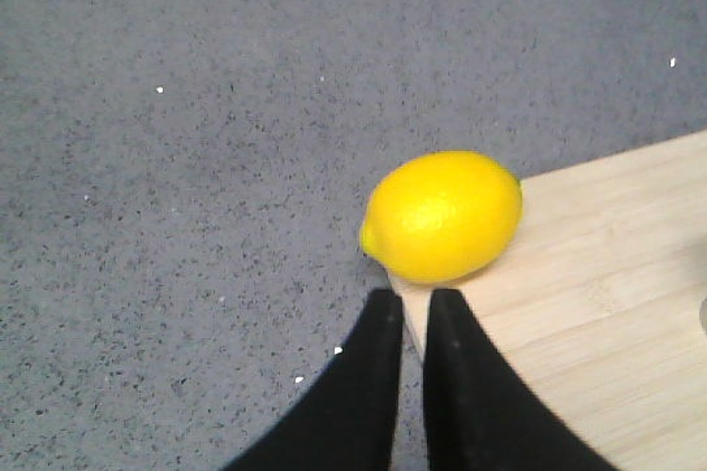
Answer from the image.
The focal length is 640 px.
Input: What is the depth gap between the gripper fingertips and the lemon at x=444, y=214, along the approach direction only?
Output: about 18.0 centimetres
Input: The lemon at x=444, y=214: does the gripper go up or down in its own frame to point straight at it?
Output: down
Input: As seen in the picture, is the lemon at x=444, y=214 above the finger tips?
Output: yep
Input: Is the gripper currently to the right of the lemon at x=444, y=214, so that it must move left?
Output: nope
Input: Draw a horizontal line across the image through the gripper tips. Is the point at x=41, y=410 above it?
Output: nope
